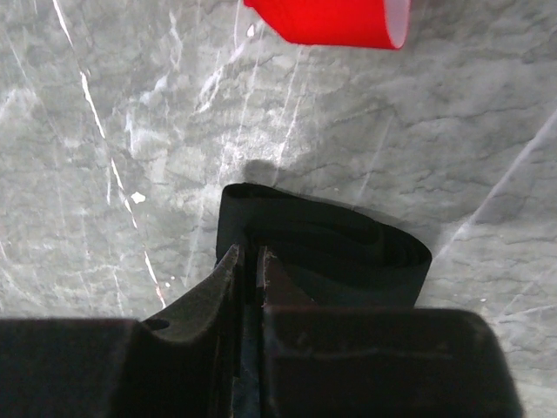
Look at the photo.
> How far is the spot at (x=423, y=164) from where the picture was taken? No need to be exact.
~5 in
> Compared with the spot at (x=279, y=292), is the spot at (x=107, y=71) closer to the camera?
no
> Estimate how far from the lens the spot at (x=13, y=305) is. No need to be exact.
~13 in
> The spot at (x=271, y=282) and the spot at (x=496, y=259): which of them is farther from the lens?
the spot at (x=496, y=259)
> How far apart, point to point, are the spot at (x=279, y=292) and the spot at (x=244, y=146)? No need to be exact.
~3 in
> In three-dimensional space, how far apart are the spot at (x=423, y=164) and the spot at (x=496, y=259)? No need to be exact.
~2 in
